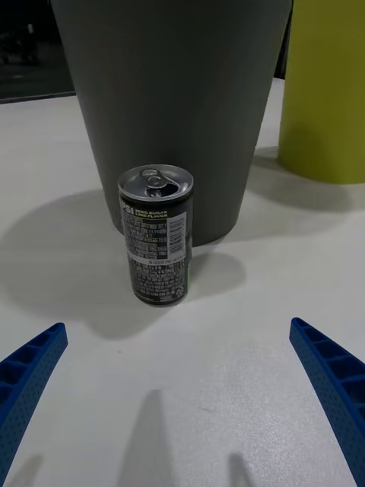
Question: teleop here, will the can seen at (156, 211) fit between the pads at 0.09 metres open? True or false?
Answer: true

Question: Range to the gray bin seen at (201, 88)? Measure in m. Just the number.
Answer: 0.211

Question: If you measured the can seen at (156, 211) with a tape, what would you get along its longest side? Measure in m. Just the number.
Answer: 0.112

